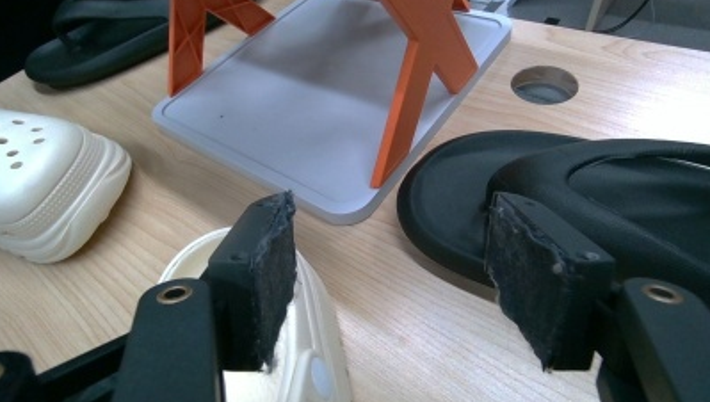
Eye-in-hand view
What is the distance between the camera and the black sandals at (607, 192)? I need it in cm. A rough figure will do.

21 cm

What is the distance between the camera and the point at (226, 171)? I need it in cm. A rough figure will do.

31 cm

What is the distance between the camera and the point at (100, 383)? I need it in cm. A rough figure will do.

6 cm

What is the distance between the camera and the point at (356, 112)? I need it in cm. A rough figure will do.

31 cm

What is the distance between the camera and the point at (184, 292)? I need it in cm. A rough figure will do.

7 cm

